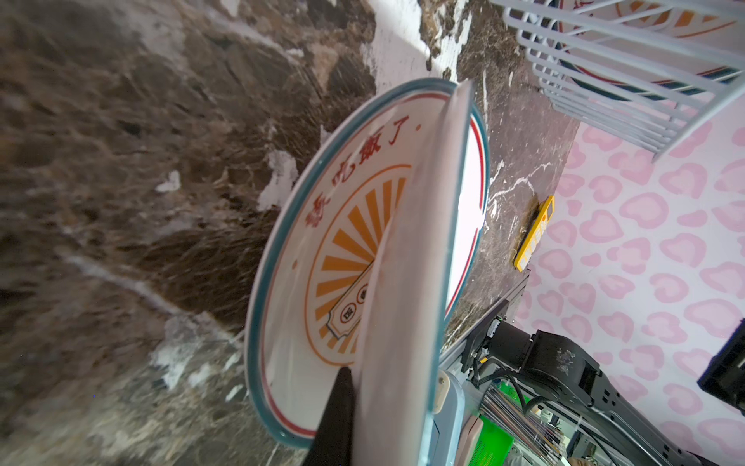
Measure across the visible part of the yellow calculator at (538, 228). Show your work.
Real span ≈ 14.6 cm
Opposite edges: (517, 269), (554, 197)
Span in pixels = √((554 - 517)² + (269 - 197)²) = 81 px
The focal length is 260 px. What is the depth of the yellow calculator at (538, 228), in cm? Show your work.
Distance from the camera = focal length × real span / span in pixels = 260 × 14.6 / 81 = 46.9 cm
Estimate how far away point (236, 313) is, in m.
0.107
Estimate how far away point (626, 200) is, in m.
0.581
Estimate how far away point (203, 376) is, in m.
0.105
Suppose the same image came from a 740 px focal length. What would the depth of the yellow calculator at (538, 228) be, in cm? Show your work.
Distance from the camera = focal length × real span / span in pixels = 740 × 14.6 / 81 = 133.4 cm
